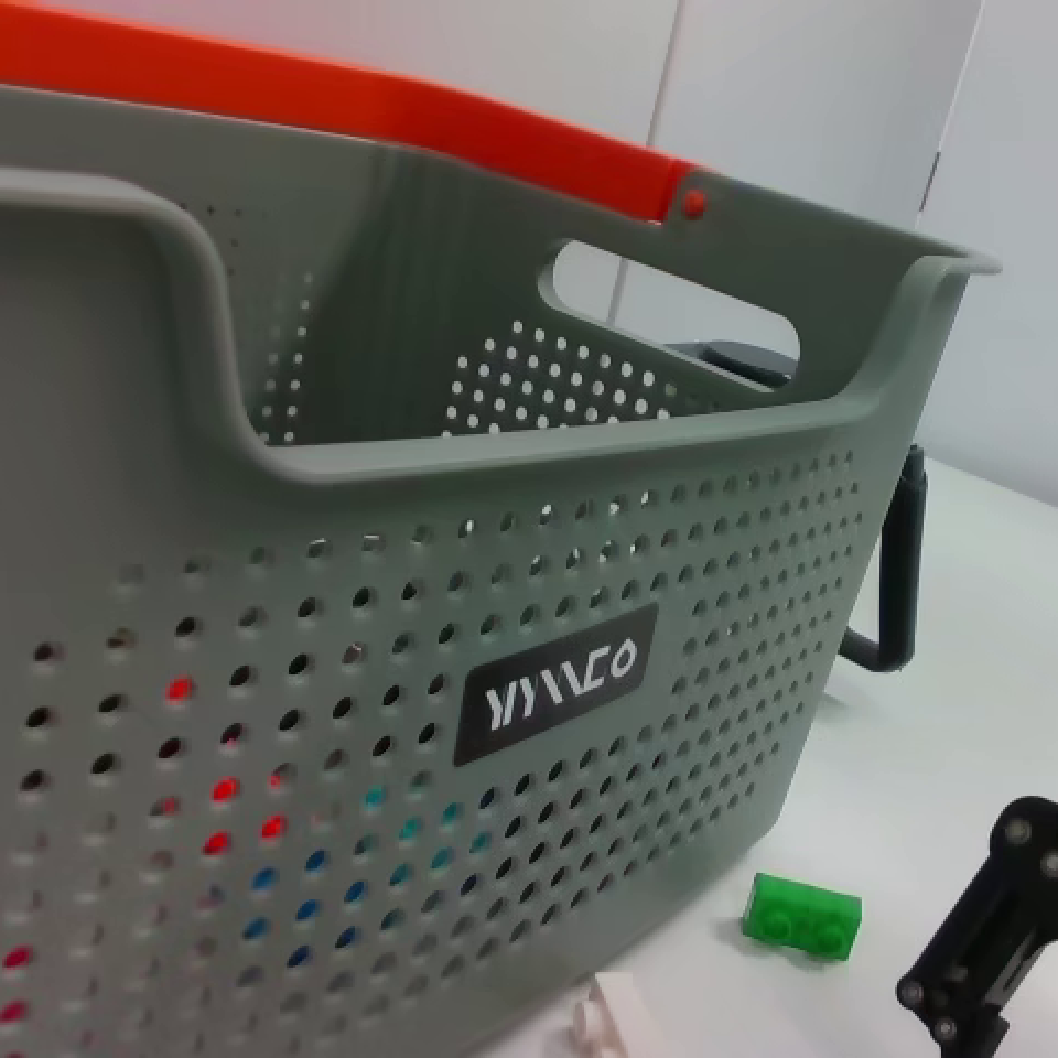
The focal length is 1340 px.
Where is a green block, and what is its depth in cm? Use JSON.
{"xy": [799, 915], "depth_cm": 38.0}
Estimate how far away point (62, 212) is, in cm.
15.2
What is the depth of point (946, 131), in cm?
95.7
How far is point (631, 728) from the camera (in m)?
0.30
